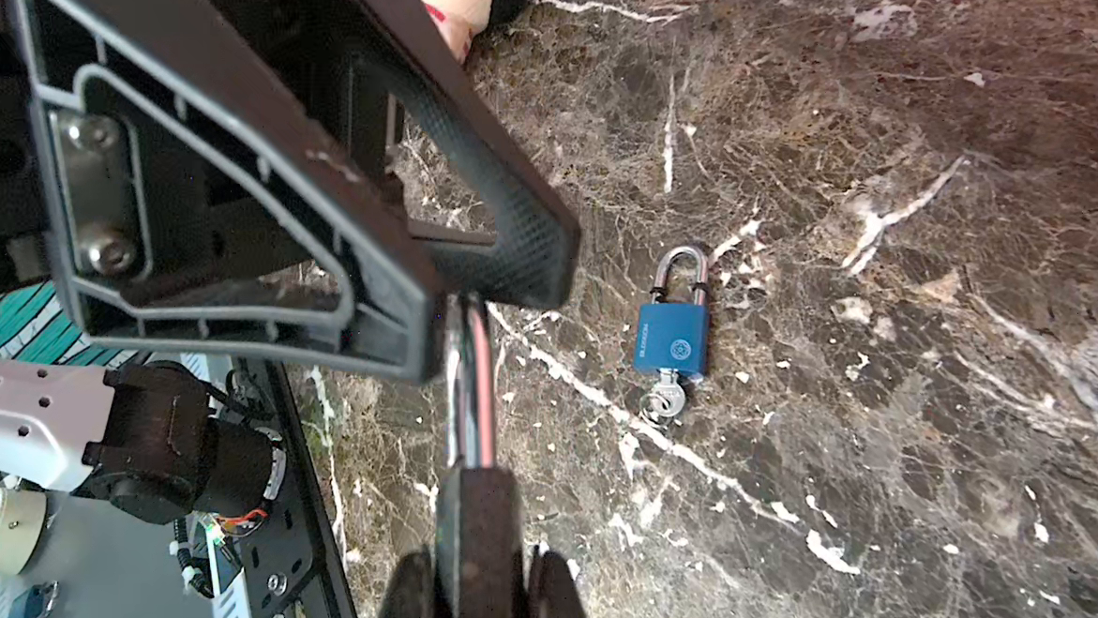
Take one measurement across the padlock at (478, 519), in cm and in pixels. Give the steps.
Actual size ≈ 1.1 cm
Endpoints: (436, 519), (520, 519)
Size in pixels = 520 - 436 = 84 px
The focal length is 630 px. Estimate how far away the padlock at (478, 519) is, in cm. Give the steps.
Depth = focal length · actual size / size in pixels = 630 · 1.1 / 84 = 8.2 cm
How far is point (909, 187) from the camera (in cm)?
30.5
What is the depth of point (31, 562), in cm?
72.1
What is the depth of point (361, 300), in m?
0.086
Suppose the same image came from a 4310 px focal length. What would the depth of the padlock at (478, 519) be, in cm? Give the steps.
Depth = focal length · actual size / size in pixels = 4310 · 1.1 / 84 = 56.4 cm
